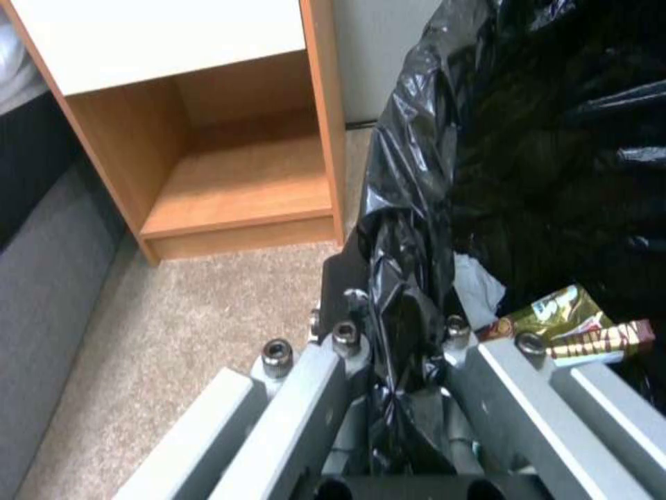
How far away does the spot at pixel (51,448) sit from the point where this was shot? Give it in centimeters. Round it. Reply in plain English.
The z-distance from the camera to the spot at pixel (51,448) is 48 cm.
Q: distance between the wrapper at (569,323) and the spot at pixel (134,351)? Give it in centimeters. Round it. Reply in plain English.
Measured point to point, the wrapper at (569,323) and the spot at pixel (134,351) are 59 cm apart.
